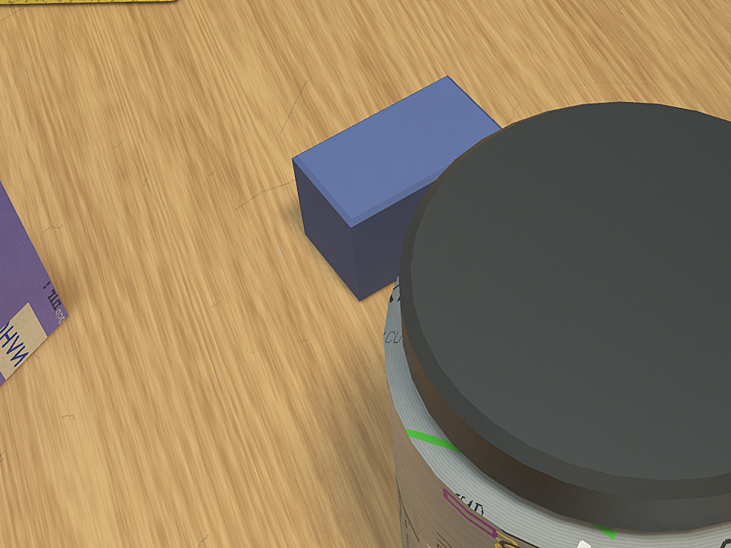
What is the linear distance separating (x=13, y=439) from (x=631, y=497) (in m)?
0.189

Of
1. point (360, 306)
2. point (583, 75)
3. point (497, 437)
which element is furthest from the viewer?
point (583, 75)

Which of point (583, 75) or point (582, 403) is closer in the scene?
point (582, 403)

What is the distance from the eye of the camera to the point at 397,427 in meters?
0.190

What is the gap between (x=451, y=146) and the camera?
0.295 m

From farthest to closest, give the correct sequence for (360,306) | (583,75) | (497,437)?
(583,75), (360,306), (497,437)

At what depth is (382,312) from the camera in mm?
309

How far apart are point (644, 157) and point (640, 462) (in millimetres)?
56

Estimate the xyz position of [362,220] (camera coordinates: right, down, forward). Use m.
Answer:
(-0.001, -0.013, 0.284)

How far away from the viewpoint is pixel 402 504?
8.67 inches

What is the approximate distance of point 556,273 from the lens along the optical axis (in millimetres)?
175

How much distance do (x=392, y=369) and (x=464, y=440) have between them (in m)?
0.024

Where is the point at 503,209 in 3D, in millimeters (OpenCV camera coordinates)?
(22, -10, 183)

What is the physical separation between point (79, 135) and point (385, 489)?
155 millimetres

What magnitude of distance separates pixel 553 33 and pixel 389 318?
20.1 cm

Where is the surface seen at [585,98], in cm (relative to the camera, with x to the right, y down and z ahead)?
(6.8, -5.5, 35.0)

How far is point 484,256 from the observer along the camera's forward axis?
0.178 metres

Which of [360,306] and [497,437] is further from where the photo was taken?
[360,306]

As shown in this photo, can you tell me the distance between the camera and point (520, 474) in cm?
16.2

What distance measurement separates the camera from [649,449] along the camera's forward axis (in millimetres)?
157

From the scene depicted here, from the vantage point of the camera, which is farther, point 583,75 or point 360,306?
point 583,75

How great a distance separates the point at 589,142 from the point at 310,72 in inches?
7.40

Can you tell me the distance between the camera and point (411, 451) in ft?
0.608
